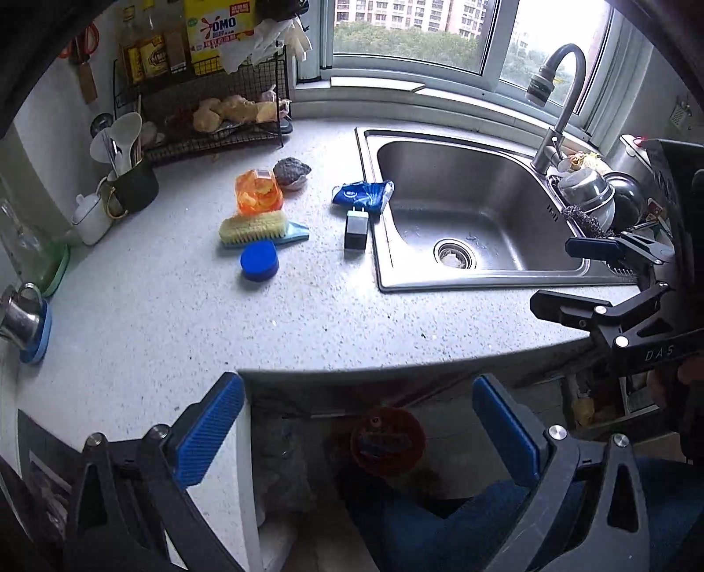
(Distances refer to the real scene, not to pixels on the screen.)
distance the spot at x=275, y=307 to the spot at x=169, y=280:
15.9 centimetres.
the spot at x=364, y=122 camera distance:
51.4 centimetres.
the spot at x=355, y=120 distance from lens:
51.8 centimetres.
the spot at x=293, y=127 camera range:
49.1 centimetres.
camera range to the spot at x=359, y=166:
42.3 centimetres.
lens-to-spot at x=169, y=280 distance:
29.2 centimetres.
which farther the spot at x=275, y=307 vs the spot at x=438, y=404:
The spot at x=438, y=404.
